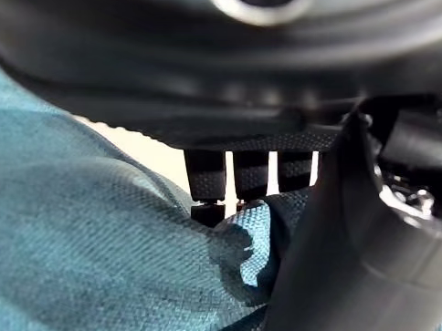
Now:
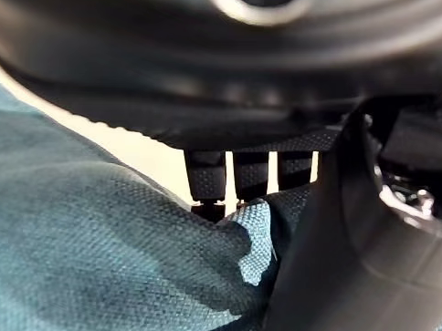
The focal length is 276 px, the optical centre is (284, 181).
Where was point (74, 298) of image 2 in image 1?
moved
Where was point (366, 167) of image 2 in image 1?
on the gripper
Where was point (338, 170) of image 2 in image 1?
on the gripper
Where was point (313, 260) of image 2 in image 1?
on the gripper
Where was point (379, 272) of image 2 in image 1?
on the gripper
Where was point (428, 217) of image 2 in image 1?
on the gripper
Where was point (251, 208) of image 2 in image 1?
on the gripper
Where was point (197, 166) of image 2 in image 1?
on the gripper
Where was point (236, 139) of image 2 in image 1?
on the gripper
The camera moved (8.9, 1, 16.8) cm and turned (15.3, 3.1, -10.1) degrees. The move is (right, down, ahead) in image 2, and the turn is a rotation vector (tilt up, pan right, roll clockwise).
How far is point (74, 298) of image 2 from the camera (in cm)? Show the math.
In image 1: it moved, so can't triangulate
Estimated depth ≈ 9.6 cm
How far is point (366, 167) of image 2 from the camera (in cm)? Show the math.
In image 1: it moves with the camera, so can't triangulate
Estimated depth ≈ 6.9 cm
